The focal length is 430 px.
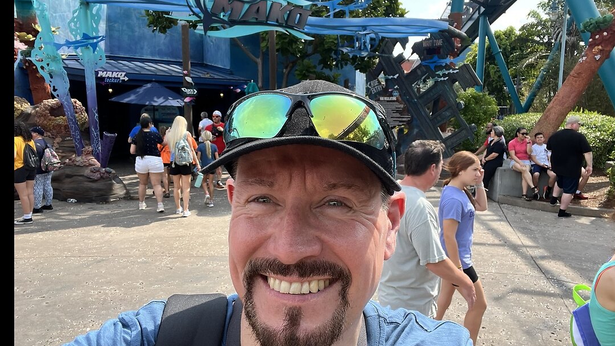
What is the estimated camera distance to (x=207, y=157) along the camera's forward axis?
9.50 m

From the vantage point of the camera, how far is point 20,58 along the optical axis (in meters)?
11.2

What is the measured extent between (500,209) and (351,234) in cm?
864

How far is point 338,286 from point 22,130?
25.0 feet

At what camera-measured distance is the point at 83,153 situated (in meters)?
10.4

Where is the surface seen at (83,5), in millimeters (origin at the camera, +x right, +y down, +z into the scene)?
(-5293, -3950, 10481)

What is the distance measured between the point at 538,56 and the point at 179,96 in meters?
29.6

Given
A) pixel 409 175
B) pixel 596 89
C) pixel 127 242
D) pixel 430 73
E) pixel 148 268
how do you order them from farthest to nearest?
1. pixel 596 89
2. pixel 430 73
3. pixel 127 242
4. pixel 148 268
5. pixel 409 175

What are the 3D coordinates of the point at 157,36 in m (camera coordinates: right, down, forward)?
(-6.13, -5.63, 18.10)

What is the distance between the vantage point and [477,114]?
615 inches

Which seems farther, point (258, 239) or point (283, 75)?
point (283, 75)

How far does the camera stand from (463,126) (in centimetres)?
1394

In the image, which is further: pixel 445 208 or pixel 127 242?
pixel 127 242

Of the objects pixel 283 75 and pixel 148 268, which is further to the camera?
pixel 283 75

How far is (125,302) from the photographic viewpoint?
4.36m

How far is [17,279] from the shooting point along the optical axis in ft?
16.2

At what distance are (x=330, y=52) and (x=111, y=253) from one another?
10443 mm

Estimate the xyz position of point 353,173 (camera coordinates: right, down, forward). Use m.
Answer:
(0.13, 0.00, 1.24)

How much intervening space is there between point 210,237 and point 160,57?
539 inches

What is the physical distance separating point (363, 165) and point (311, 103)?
0.78 feet

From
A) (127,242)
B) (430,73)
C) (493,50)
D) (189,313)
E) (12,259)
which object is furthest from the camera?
(493,50)

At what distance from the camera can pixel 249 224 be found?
124 centimetres

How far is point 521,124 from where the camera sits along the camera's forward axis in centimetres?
1574
